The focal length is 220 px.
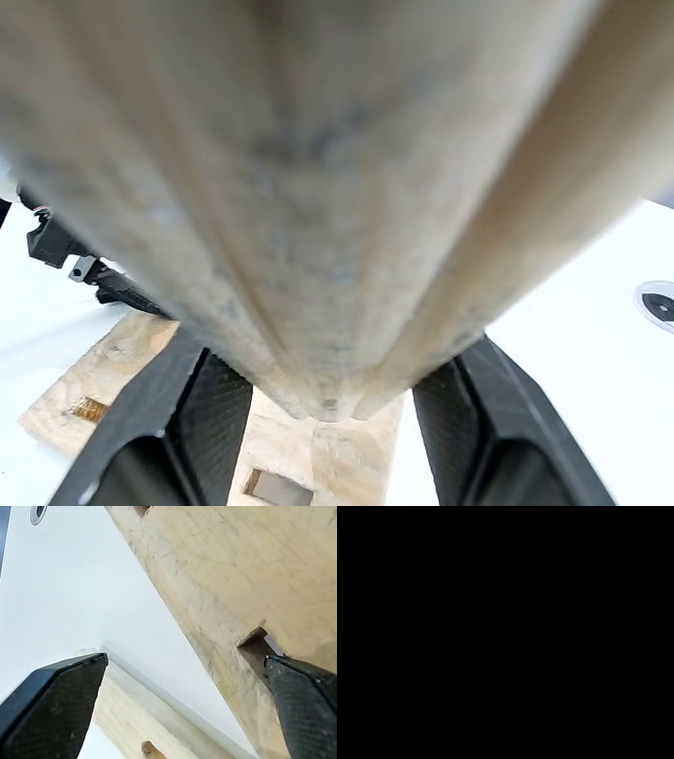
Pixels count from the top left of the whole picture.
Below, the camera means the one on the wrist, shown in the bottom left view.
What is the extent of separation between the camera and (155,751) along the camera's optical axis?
0.413ft

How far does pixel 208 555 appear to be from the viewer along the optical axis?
122 mm

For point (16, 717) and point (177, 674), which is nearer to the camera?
point (16, 717)

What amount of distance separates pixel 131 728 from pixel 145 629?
68mm

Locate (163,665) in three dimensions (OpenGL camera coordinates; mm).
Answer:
(-4, -23, -151)

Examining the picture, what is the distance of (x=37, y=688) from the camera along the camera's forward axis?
65 mm

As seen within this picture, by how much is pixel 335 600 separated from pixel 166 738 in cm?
9.9

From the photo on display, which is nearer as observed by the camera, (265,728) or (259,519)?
(265,728)

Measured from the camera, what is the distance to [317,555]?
0.299ft

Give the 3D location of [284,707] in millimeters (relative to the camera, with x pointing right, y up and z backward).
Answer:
(41, -27, -75)

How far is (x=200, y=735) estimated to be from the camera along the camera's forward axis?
117 millimetres

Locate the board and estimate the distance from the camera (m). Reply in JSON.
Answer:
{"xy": [310, 556], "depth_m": 0.093}

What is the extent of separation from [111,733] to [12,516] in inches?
16.84

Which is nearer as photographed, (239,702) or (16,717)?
(16,717)

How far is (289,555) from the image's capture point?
97mm

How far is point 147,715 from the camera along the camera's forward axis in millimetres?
125

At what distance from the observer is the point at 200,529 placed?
129 millimetres
